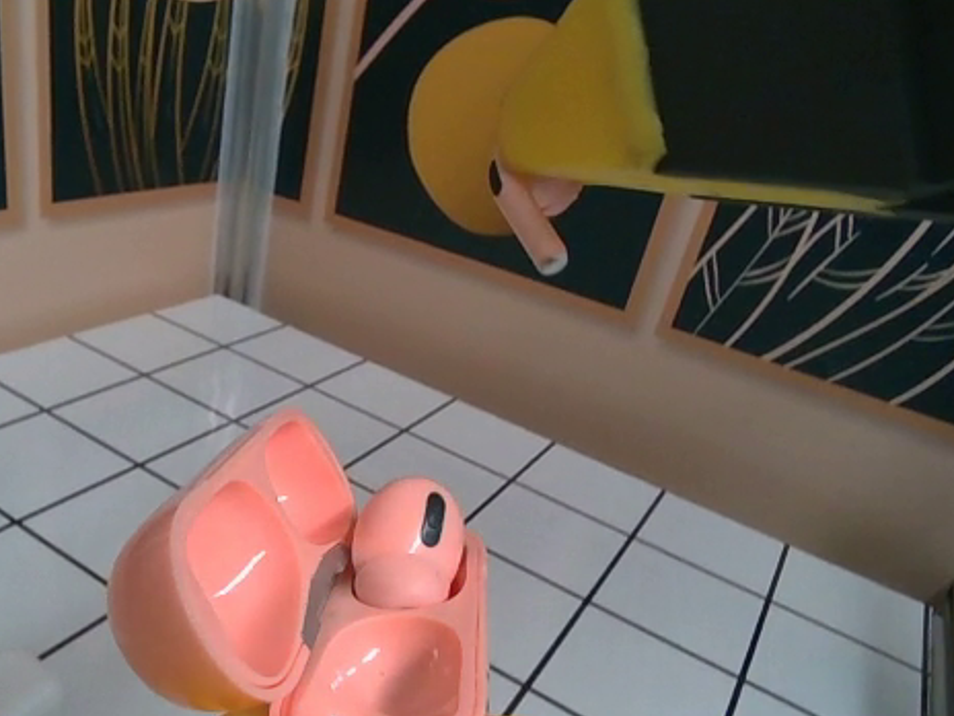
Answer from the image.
Query: The salmon-pink earbud located at <406, 546> needs to end up where the salmon-pink charging case located at <379, 710> is; how far left/right, up/down and forward/back should it go by the camera's axes?
Result: 0.4 cm to the left, then 1.6 cm down, then 1.8 cm back
Query: Does the salmon-pink earbud located at <406, 546> have a width above 3 cm?
Result: nope
